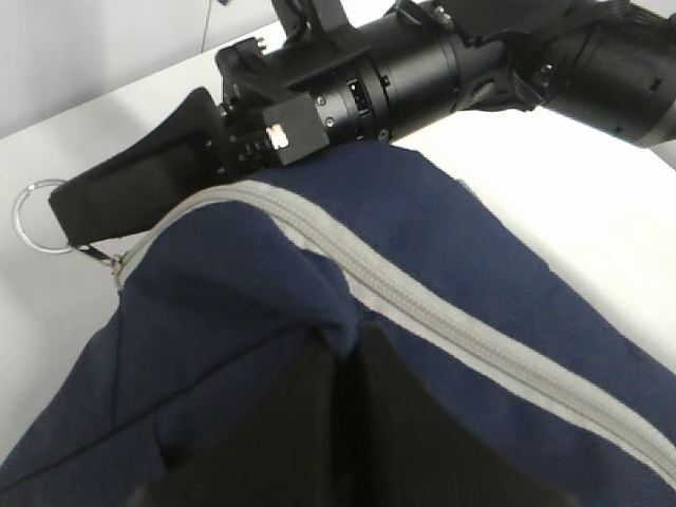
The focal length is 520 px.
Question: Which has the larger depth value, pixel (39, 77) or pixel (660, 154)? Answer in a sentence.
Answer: Comparing pixel (39, 77) with pixel (660, 154), the object at greater depth is pixel (660, 154).

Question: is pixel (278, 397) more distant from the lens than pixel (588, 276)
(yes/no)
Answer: no

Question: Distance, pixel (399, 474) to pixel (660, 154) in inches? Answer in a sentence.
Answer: distance from pixel (399, 474) to pixel (660, 154) is roughly 29.3 in

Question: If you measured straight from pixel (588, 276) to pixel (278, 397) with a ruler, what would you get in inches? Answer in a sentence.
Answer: distance from pixel (588, 276) to pixel (278, 397) is roughly 19.3 in

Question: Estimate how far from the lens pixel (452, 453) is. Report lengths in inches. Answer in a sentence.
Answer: Pixel (452, 453) has a depth from the camera of 2.7 in.

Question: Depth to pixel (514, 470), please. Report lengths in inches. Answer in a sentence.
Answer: The distance between the lens and pixel (514, 470) is 2.5 in.

